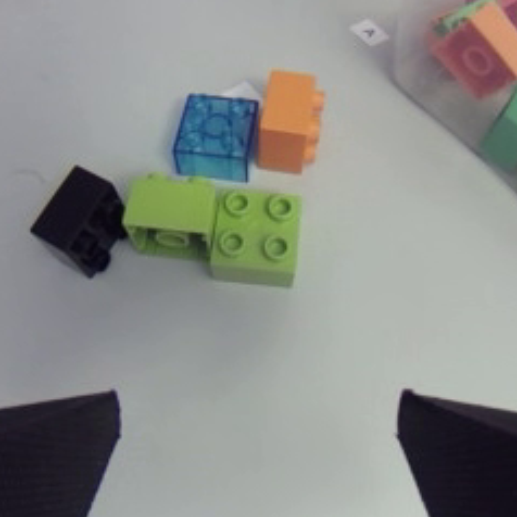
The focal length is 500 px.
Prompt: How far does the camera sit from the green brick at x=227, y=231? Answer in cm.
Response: 18.1 centimeters

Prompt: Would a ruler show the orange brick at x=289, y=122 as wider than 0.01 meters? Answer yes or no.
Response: yes

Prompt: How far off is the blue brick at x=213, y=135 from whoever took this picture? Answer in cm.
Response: 19.7 centimeters

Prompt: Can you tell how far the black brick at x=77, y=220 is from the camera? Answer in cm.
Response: 17.1 centimeters

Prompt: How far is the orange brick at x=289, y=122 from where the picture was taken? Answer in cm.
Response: 18.5 centimeters

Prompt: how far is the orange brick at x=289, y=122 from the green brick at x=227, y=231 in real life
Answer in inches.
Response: 1.9 inches

